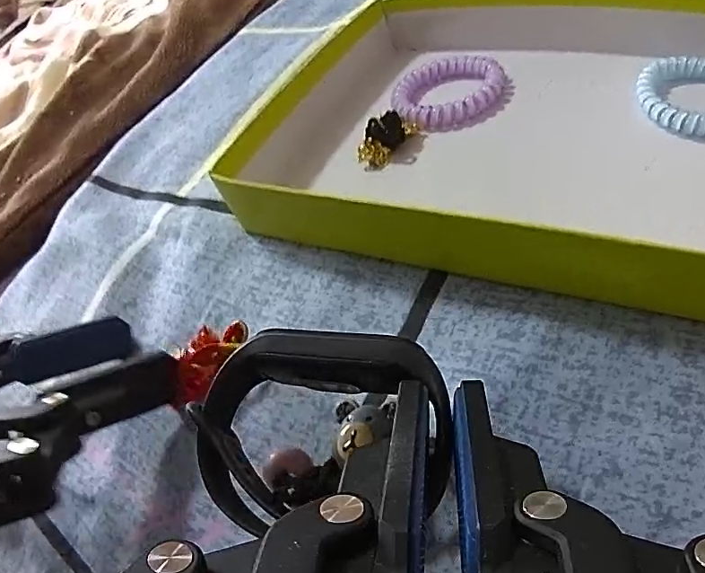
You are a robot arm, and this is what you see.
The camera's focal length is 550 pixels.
Input: What's the range from the camera to the surface at x=536, y=42?
[A] 6.1 centimeters
[B] 3.1 centimeters
[C] 24.2 centimeters
[D] 12.2 centimeters
Output: [C] 24.2 centimeters
Input: Could you tell me how far apart the surface at x=643, y=80 and the surface at x=127, y=224 really are?
[A] 53.8 centimeters
[B] 25.7 centimeters
[C] 17.7 centimeters
[D] 37.2 centimeters
Output: [B] 25.7 centimeters
Input: What's the depth to the surface at x=42, y=145?
[A] 13.0 centimeters
[B] 27.4 centimeters
[C] 57.9 centimeters
Output: [C] 57.9 centimeters
Input: From this vantage point, how far off is the surface at x=643, y=80?
[A] 9.3 centimeters
[B] 19.0 centimeters
[C] 13.3 centimeters
[D] 27.2 centimeters
Output: [B] 19.0 centimeters
Input: How far is the surface at x=81, y=293 from me, looking through this camera?
[A] 114.6 centimeters
[B] 42.1 centimeters
[C] 25.5 centimeters
[D] 69.5 centimeters
Output: [C] 25.5 centimeters
